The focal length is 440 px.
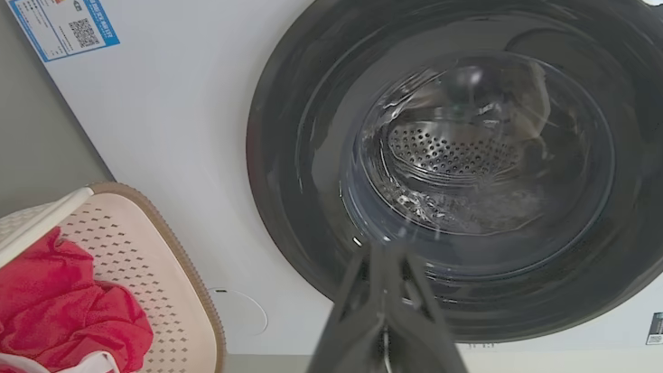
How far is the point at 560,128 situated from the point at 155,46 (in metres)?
0.432

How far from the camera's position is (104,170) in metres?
0.623

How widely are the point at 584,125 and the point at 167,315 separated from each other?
0.538 metres

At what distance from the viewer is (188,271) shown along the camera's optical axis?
1.783ft

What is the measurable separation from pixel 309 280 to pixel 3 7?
18.75 inches

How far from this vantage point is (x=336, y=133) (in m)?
0.479

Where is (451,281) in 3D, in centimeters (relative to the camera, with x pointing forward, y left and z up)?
(55.9, -15.6, -12.4)

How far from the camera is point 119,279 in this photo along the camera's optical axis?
56.1cm

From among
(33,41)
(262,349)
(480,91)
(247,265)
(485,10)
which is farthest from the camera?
(262,349)

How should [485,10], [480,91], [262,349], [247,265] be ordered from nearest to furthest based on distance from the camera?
[485,10] → [480,91] → [247,265] → [262,349]

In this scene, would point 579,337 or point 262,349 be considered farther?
point 262,349

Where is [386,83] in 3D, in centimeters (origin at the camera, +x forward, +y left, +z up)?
(44.3, -5.6, 10.5)

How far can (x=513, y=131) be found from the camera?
461 mm

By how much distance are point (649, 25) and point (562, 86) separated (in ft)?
0.299

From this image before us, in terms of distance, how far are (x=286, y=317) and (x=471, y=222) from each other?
0.325m

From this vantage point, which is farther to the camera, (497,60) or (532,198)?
(532,198)

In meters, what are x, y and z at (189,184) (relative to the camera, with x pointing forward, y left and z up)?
(0.583, 0.178, 0.002)

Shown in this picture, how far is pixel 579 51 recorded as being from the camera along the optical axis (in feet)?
1.175

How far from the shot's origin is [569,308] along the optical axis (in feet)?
1.670

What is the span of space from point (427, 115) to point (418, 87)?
0.128ft

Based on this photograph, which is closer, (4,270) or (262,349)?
(4,270)

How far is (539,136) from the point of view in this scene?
1.478 feet

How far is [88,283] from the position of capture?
0.529 m
